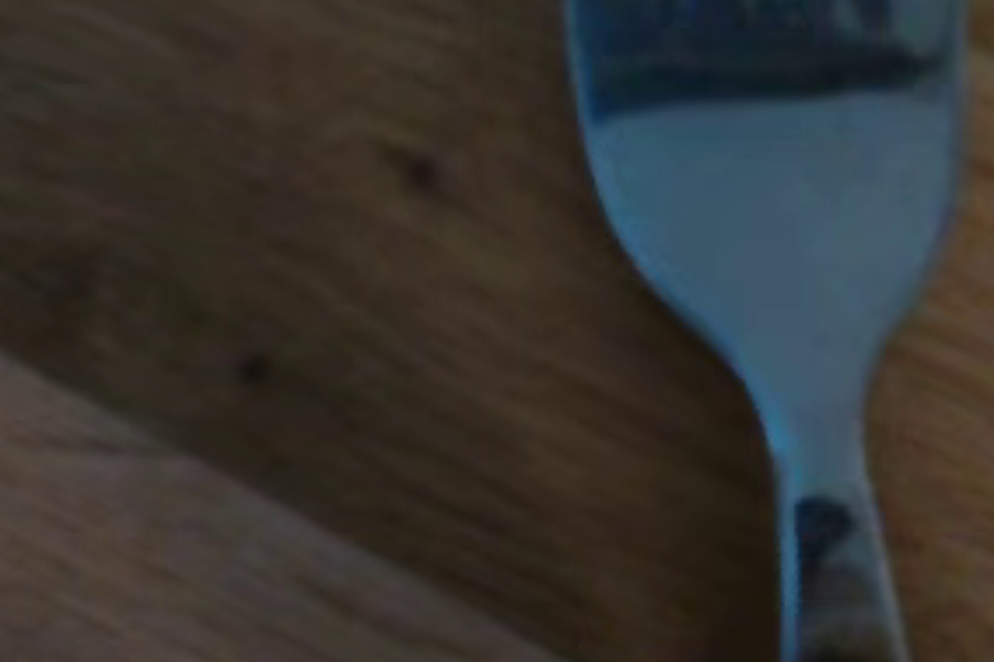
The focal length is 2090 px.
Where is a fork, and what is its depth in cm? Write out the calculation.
Location: (768, 117)
Endpoints: (579, 115), (960, 115)
Size in pixels = 960 - 579 = 381 px
True size ≈ 2.6 cm
Depth = focal length × true size / size in pixels = 2090 × 2.6 / 381 = 14.3 cm
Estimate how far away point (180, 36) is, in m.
0.146
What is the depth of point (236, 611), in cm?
14.5
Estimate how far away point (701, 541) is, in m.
0.145
